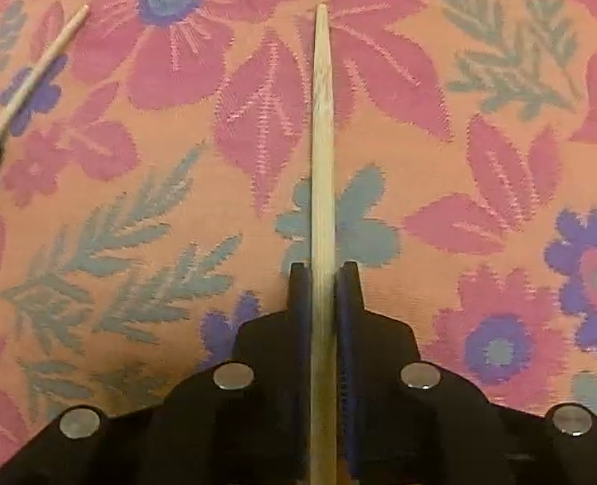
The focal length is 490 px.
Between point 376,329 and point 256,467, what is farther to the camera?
point 376,329

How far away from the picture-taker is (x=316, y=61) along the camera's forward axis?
0.496ft

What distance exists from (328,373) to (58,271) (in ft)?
0.294

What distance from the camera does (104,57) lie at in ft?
0.546

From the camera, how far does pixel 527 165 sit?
0.134 meters

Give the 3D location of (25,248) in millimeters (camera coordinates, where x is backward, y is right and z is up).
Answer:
(-149, -93, -5)

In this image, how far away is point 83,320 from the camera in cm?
14.0

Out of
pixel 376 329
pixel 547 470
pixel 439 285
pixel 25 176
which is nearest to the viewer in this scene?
pixel 547 470

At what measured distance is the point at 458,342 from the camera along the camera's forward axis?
12.4 centimetres

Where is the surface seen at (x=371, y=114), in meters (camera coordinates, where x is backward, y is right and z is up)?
(-0.145, 0.022, 0.039)

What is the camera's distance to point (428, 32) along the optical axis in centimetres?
15.1

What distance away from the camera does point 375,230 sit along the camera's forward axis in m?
0.135

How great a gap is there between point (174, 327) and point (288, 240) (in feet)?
0.135

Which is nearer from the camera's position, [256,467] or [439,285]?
[256,467]

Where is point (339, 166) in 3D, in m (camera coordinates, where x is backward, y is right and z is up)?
(-0.142, 0.012, 0.022)

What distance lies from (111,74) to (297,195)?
3.41 inches

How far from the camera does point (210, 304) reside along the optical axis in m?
0.136

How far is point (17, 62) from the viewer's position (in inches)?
6.85

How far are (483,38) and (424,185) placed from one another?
59 millimetres

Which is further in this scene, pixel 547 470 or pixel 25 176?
pixel 25 176

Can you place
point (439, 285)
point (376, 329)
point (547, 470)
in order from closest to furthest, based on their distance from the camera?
point (547, 470) < point (376, 329) < point (439, 285)

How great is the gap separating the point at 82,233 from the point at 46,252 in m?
0.015

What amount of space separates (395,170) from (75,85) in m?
0.122
